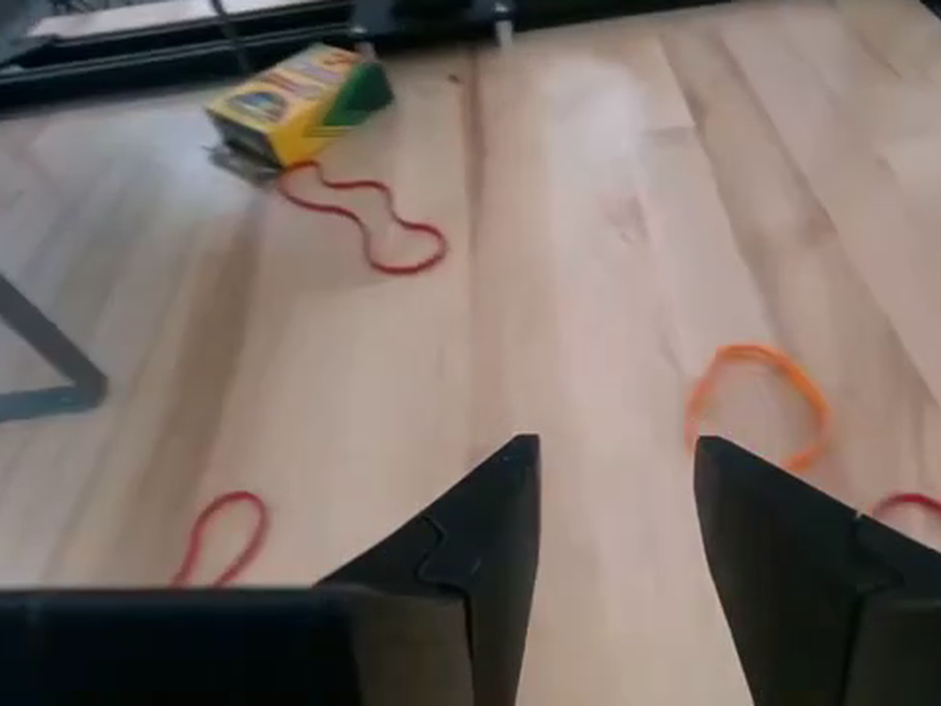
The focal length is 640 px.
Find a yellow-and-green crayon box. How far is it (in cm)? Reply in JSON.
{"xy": [316, 95], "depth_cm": 40.4}
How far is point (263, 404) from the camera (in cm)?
28.2
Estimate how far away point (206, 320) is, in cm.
32.0
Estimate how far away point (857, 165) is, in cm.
34.8
